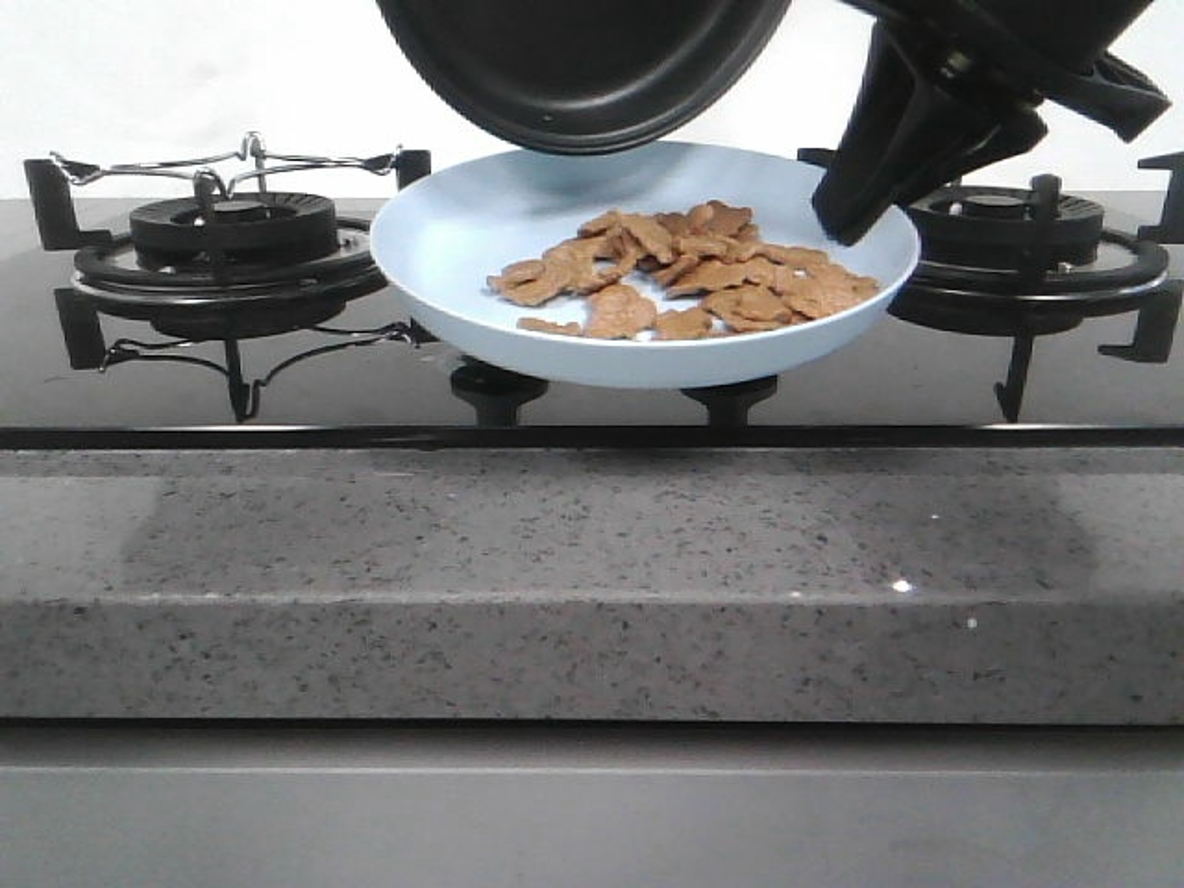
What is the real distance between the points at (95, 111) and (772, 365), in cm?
74.5
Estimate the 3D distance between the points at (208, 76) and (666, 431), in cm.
64.1
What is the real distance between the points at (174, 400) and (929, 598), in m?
0.804
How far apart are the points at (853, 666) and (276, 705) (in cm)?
15.5
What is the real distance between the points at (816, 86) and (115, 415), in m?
0.709
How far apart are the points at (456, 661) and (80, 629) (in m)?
0.098
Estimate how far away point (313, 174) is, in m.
0.787
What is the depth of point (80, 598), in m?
0.235
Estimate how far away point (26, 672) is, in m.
0.244
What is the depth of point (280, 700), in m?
0.246
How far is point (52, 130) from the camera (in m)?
0.778
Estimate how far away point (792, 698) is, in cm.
24.3
